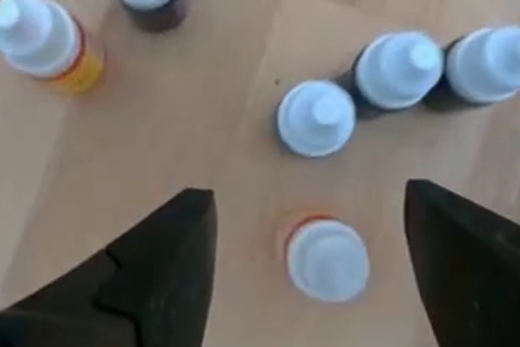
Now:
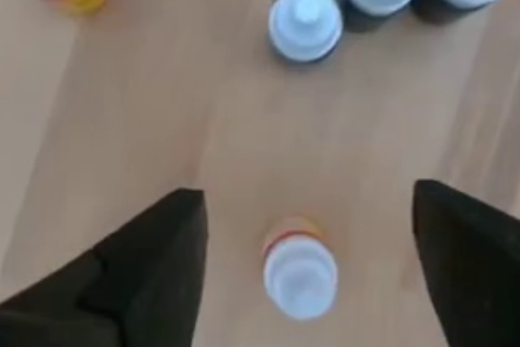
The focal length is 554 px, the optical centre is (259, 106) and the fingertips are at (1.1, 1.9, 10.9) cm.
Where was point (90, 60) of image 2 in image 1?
[82, 138]
